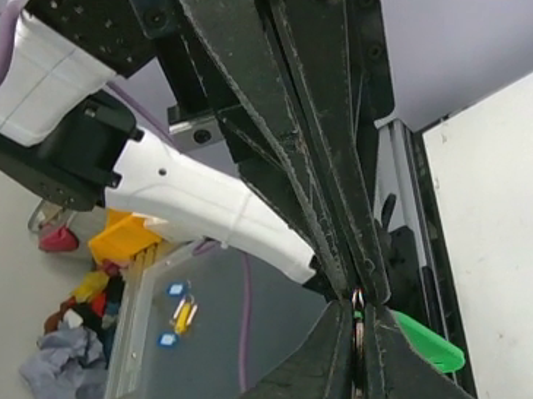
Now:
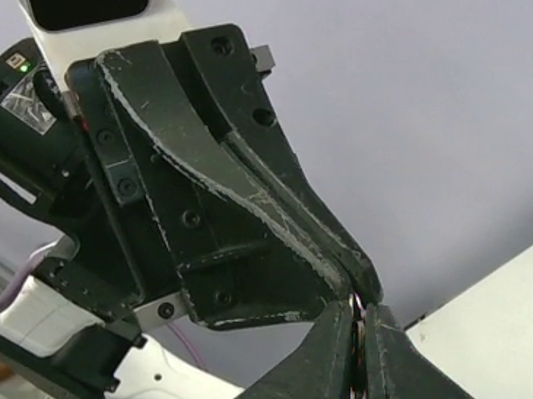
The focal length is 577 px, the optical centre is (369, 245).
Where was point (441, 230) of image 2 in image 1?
[478, 20]
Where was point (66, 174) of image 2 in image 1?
moved
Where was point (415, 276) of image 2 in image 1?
[442, 72]
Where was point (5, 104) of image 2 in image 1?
moved
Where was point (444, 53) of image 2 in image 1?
out of view
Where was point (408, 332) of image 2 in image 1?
[428, 132]
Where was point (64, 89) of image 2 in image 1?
moved
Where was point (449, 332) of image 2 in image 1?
[472, 136]
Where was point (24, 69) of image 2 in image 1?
out of view
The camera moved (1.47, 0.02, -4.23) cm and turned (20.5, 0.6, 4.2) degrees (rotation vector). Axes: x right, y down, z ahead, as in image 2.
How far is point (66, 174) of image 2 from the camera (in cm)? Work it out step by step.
In image 1: it moved, so can't triangulate
Estimated depth ≈ 25.8 cm
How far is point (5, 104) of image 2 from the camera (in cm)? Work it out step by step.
In image 1: it moved, so can't triangulate
Estimated depth ≈ 24.3 cm
